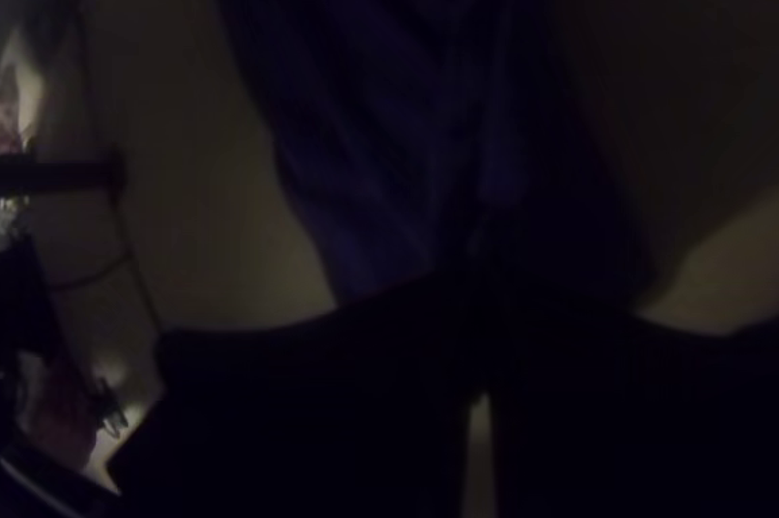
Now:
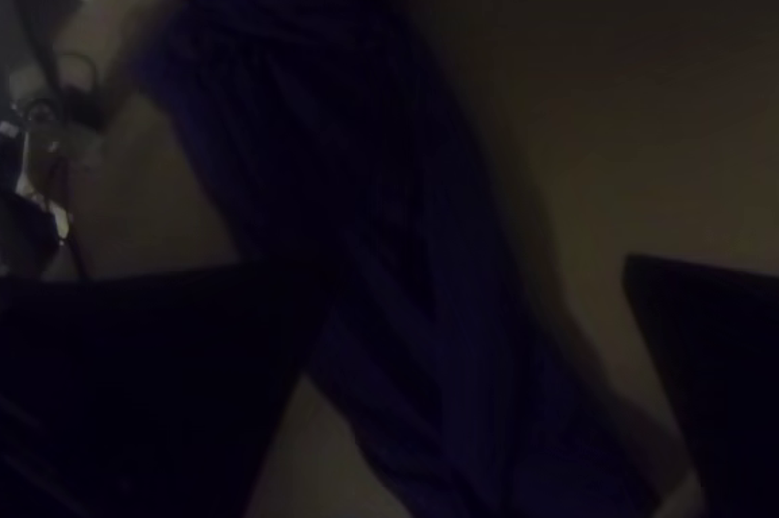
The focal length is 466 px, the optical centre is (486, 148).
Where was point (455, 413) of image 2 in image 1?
[370, 90]
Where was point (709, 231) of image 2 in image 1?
out of view
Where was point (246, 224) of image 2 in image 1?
out of view
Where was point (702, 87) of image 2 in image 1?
out of view
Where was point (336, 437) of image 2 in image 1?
[260, 153]
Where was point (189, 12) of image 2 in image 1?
out of view
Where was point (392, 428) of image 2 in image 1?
[304, 122]
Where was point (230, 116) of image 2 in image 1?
out of view
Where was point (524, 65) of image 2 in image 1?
out of view
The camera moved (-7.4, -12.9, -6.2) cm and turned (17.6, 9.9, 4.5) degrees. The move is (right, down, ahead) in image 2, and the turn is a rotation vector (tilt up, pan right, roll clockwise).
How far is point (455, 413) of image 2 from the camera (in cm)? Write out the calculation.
Same point in image 1: (370, 90)
Lens distortion: too large to triangulate
Depth by eye: about 26.7 cm
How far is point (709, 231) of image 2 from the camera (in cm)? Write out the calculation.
Same point in image 1: out of view, so can't triangulate
Depth by eye: about 30.2 cm
